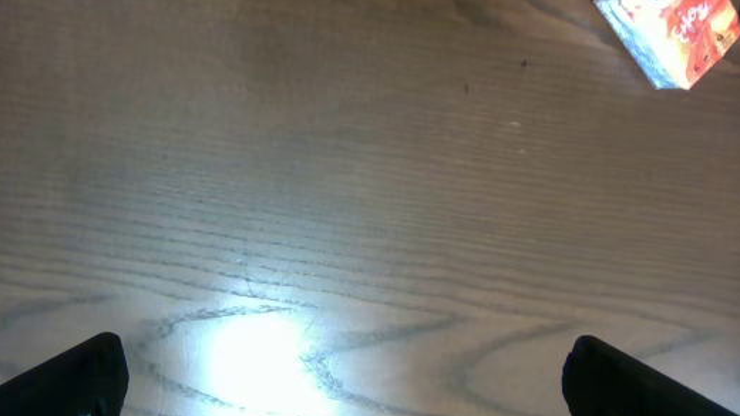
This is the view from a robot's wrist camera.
The lateral and vertical move bringing the gripper in line with the small orange-and-white Kleenex tissue pack is 177 mm to the right and 57 mm up.
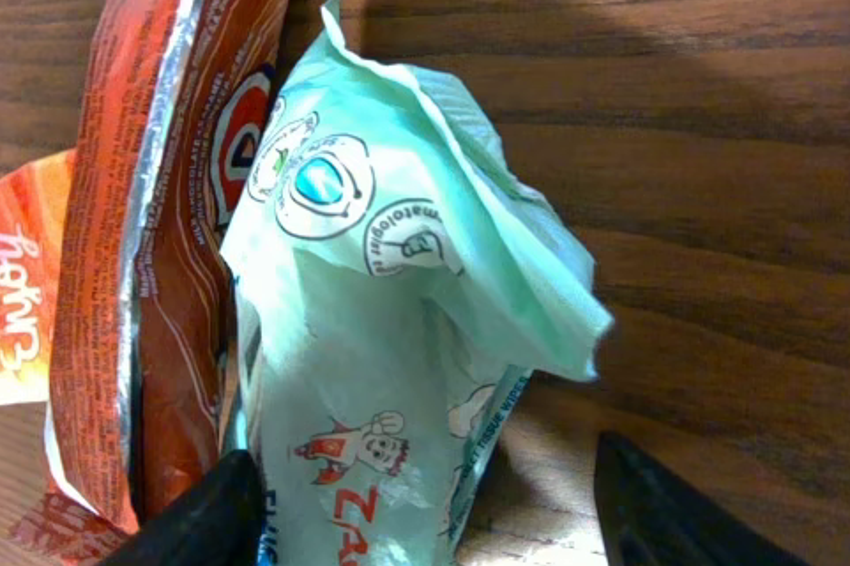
The lateral and vertical move bringing the gripper in line with the mint-green packet is 0 mm to the right and 42 mm up.
